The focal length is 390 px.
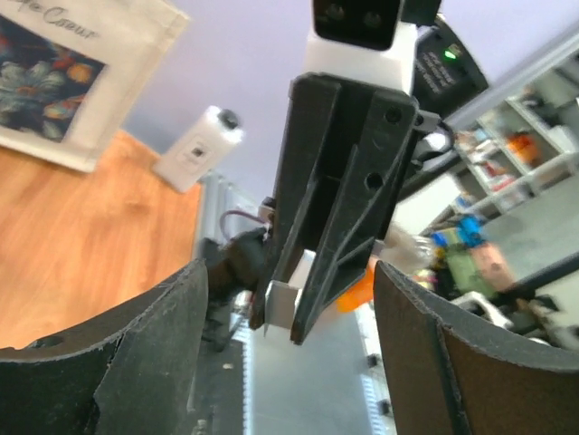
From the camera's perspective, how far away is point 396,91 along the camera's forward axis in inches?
7.62

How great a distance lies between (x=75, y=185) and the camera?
0.564 metres

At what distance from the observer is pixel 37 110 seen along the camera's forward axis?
49.1 cm

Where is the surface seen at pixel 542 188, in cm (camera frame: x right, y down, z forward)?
(256.3, -29.0, 390.9)

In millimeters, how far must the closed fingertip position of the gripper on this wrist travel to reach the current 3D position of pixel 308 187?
49

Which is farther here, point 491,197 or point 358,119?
point 491,197

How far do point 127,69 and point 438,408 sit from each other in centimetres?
53.9

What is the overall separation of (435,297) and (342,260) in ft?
0.281

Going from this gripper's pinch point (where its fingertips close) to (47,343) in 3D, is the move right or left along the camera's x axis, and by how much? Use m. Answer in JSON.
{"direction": "left", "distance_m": 0.044}

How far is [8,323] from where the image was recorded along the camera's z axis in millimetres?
403

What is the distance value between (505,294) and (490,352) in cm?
422.8

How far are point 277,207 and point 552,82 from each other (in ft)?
16.469

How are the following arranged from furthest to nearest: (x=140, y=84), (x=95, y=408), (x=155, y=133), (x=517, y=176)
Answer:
(x=517, y=176), (x=155, y=133), (x=140, y=84), (x=95, y=408)

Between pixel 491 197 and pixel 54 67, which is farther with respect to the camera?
pixel 491 197

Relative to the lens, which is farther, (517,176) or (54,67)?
(517,176)

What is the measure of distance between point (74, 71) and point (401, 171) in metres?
0.447

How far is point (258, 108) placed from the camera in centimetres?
78.9

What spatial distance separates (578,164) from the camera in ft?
12.402

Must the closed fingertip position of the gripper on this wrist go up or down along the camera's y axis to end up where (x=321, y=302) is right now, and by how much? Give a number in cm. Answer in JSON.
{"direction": "down", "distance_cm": 1.9}

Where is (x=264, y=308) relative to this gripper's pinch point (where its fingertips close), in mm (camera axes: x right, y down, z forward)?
(-10, 20, 17)

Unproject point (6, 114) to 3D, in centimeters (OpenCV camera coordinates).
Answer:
(-34.4, -12.5, 47.5)

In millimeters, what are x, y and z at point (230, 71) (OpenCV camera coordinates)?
(-110, -272, 730)

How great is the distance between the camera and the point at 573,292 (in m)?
3.539

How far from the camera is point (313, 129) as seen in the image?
18.5 centimetres

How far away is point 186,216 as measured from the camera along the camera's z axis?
719 mm

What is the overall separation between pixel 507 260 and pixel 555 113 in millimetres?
1631

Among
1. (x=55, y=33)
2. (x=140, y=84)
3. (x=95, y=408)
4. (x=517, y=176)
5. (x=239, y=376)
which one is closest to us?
(x=95, y=408)
